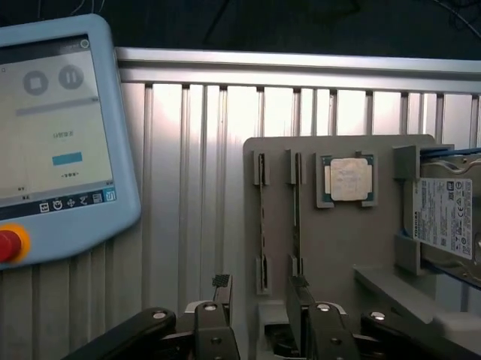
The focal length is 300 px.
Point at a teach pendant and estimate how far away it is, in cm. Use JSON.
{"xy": [53, 149], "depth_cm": 28.3}
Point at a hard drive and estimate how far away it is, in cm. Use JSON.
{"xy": [443, 217], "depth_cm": 25.0}
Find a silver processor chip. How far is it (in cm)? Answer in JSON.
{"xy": [350, 180], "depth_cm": 30.1}
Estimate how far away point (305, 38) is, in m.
1.10
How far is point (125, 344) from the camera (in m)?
0.08
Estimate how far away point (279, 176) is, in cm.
31.3
